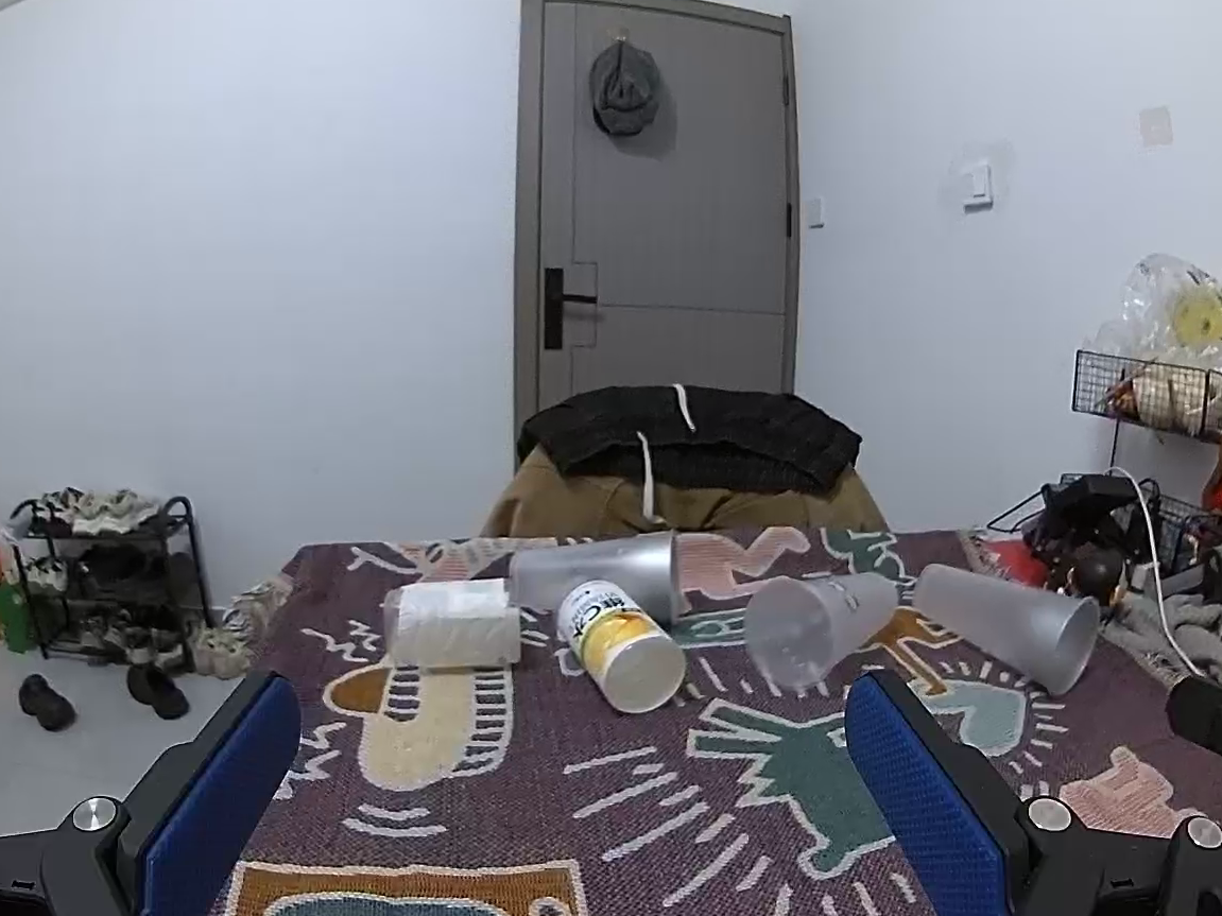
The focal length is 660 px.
(1) Would the cup survive a crop that discards the right half of the image? Format: JSON
Solution: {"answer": "no"}
(2) To hold on to the cup with a single half-width crop, which side should I cut away, left or right? Format: JSON
Solution: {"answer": "left"}
